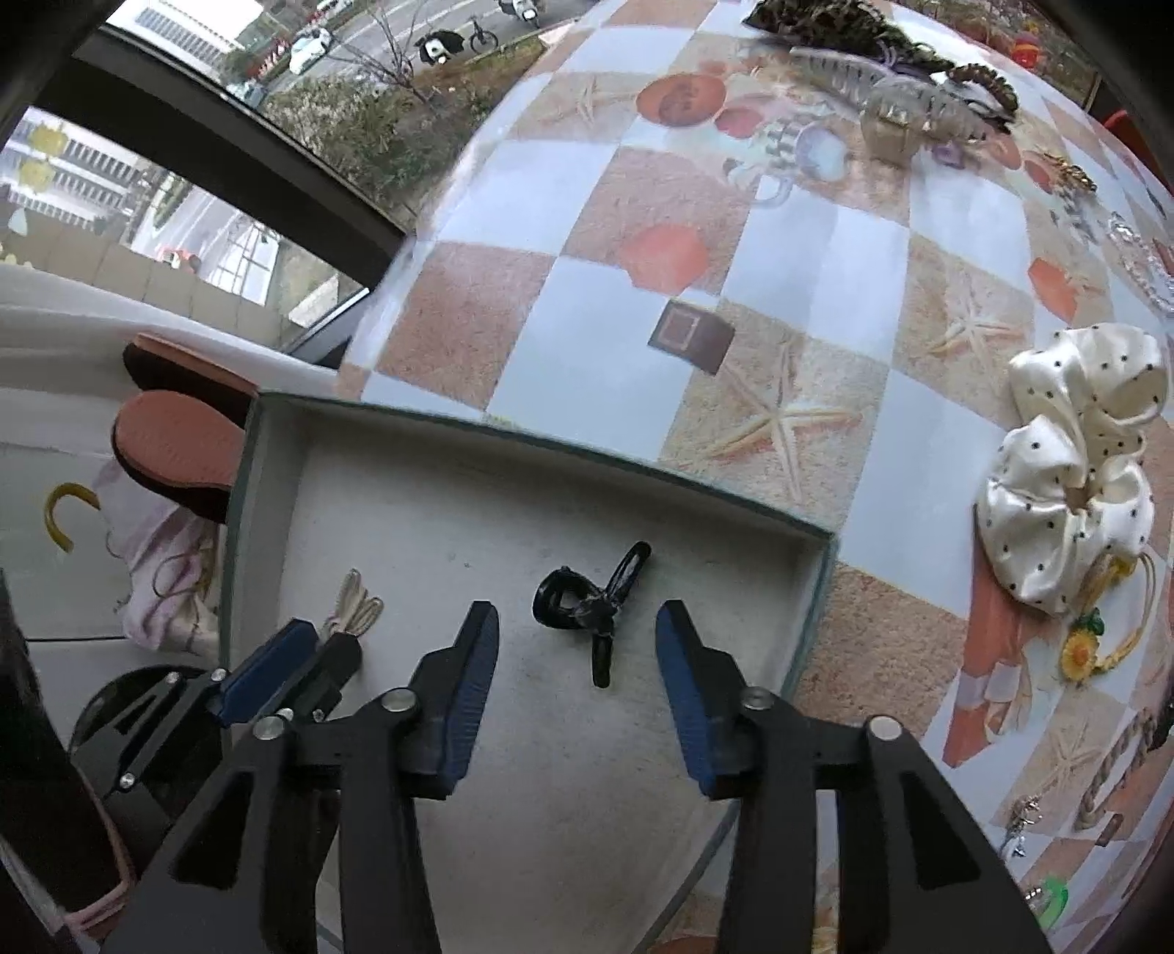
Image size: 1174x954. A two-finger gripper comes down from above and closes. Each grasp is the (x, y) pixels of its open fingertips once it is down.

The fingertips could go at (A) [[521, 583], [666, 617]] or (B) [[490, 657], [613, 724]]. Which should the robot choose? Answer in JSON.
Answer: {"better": "A", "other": "misses"}

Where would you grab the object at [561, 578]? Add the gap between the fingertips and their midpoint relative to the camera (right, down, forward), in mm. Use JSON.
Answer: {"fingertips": [[521, 579], [659, 626]], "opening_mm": 45, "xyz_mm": [4, 31, 133]}

